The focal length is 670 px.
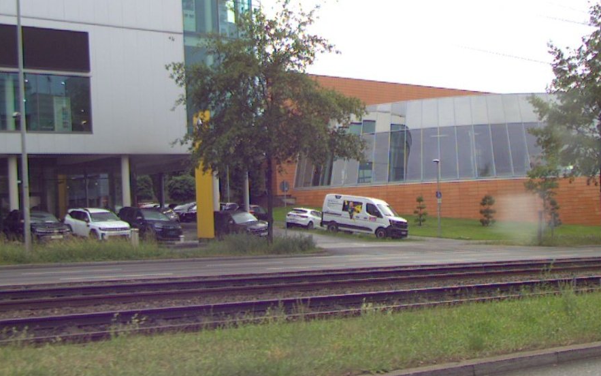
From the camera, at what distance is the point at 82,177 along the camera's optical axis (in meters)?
43.7

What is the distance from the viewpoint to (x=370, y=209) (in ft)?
136

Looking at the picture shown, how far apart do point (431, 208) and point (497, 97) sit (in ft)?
37.0

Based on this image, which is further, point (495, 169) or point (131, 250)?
point (495, 169)

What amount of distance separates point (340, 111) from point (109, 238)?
36.7 feet

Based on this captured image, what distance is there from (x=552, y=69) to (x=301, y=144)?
2469 centimetres

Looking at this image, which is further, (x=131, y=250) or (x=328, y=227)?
(x=328, y=227)

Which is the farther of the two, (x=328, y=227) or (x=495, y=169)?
(x=495, y=169)

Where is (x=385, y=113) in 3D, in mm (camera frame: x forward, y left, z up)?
(62256, -7661, 6527)

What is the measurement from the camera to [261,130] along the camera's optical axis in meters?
27.5

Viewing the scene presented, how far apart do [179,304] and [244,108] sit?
60.5 feet

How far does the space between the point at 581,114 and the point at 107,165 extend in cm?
3465

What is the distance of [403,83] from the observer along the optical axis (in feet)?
265

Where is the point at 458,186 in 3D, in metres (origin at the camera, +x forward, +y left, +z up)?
(58.59, -13.41, 0.06)

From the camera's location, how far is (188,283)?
40.2ft

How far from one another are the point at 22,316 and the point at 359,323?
452 cm

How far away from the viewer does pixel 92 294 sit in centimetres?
1114

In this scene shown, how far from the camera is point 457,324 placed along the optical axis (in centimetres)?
775

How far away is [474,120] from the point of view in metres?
60.6

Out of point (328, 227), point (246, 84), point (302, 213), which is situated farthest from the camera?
point (302, 213)

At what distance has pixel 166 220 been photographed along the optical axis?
32.2m

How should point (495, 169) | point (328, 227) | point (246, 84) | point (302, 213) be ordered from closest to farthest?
point (246, 84) < point (328, 227) < point (302, 213) < point (495, 169)

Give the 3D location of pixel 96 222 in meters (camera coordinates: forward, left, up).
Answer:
(30.14, 9.35, -1.51)
